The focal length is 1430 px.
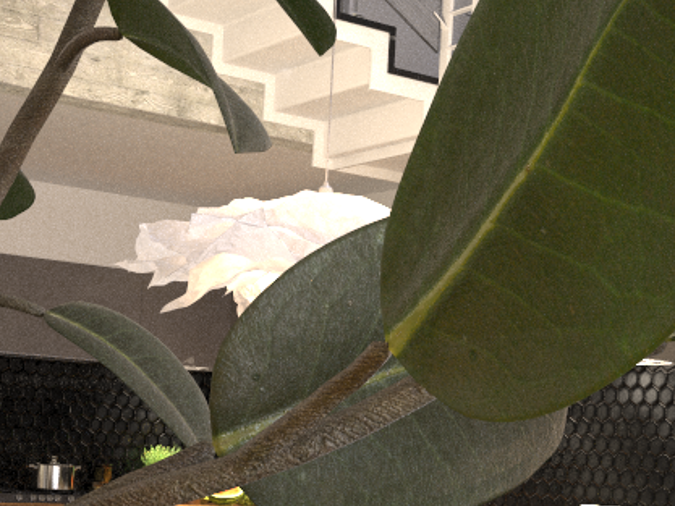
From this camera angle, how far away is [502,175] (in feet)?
1.25

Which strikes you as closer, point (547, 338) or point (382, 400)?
point (547, 338)

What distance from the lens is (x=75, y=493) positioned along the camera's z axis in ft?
26.0

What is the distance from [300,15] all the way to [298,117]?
604cm

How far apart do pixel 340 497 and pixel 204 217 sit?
3221mm

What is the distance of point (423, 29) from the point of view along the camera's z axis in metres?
6.29

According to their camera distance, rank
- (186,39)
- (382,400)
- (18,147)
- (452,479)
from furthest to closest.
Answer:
(18,147)
(186,39)
(452,479)
(382,400)

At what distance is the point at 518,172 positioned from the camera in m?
0.37

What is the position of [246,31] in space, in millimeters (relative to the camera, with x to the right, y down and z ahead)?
(-406, -973, 6561)

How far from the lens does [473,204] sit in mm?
396

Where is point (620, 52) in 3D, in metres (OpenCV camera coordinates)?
(0.06, -0.04, 0.32)

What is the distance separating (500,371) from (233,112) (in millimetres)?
333

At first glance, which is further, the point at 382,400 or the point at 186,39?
the point at 186,39

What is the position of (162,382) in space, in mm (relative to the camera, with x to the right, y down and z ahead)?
(-100, 74, 814)

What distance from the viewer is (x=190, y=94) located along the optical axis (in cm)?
662

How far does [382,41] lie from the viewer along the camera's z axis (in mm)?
6216

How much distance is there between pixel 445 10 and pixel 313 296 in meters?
6.01

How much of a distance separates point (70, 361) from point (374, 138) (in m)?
2.66

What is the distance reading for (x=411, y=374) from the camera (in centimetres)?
41

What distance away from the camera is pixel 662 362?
20.3 feet

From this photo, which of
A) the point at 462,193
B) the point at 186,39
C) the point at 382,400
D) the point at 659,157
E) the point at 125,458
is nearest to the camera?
the point at 659,157

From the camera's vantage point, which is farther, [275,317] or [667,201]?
[275,317]

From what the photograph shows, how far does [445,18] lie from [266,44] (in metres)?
0.78
